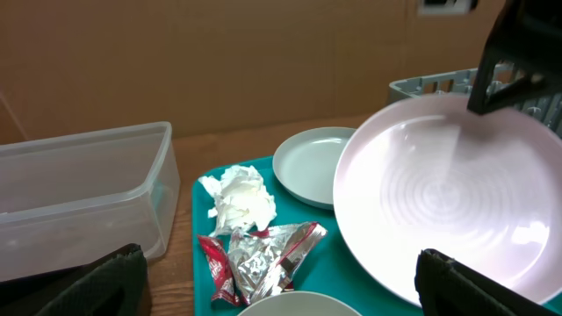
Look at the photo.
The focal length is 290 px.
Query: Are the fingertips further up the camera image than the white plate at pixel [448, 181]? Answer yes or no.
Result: No
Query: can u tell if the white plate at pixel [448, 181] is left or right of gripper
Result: Right
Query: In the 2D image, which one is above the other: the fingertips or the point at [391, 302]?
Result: The fingertips
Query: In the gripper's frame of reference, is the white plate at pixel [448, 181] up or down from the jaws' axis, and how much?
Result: Down: 6 cm
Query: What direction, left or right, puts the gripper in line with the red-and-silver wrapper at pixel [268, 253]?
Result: Left
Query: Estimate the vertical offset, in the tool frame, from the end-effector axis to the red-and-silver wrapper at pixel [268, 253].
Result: Down: 13 cm
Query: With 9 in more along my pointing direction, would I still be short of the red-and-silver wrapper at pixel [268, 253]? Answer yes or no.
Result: No
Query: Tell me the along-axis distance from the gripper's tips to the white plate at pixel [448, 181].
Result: Approximately 16 cm
